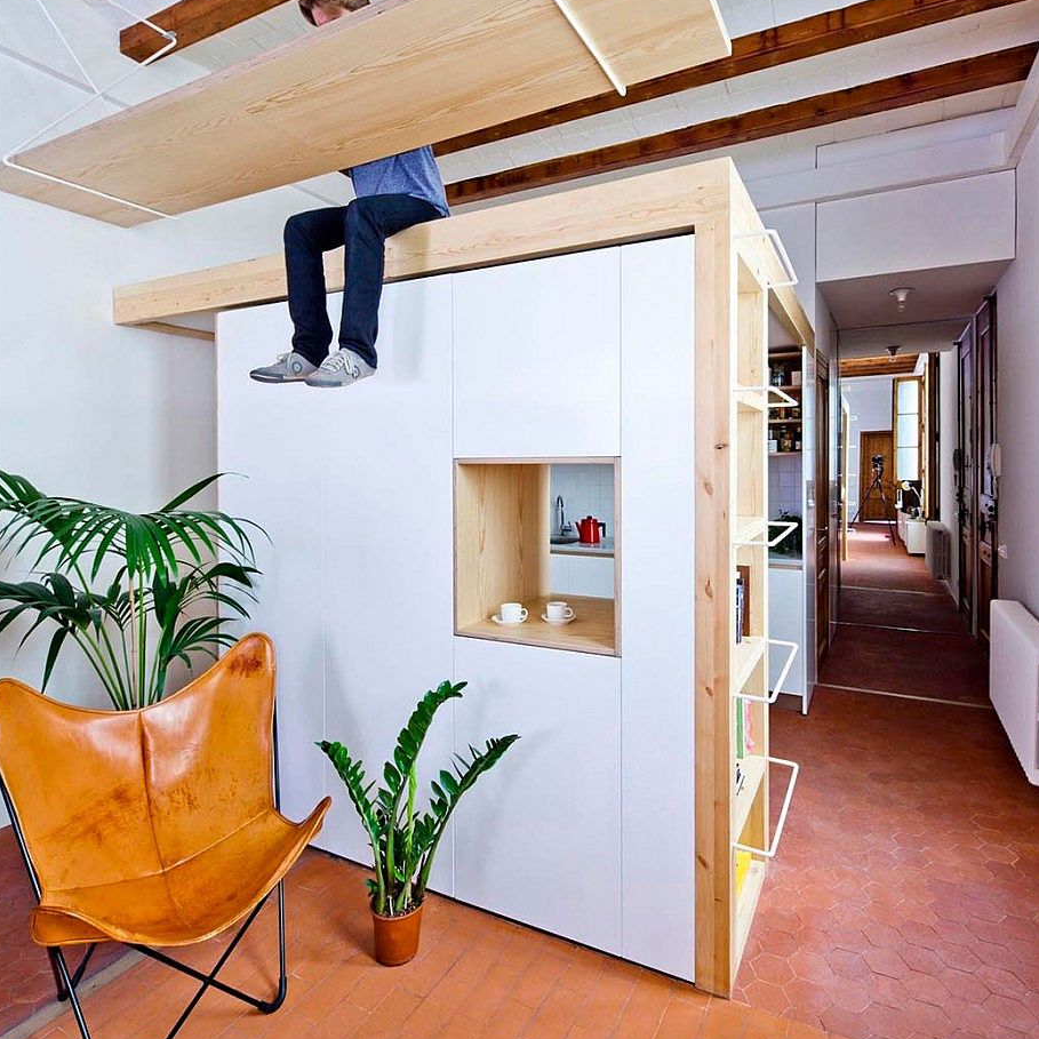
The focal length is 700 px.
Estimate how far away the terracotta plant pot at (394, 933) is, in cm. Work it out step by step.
Endpoints: (396, 915), (396, 967)
True size ≈ 15.0 cm
Size in the image = 967 − 915 = 52 px
Depth = focal length × true size ÷ size in the image = 700 × 15.0 ÷ 52 = 201.9 cm
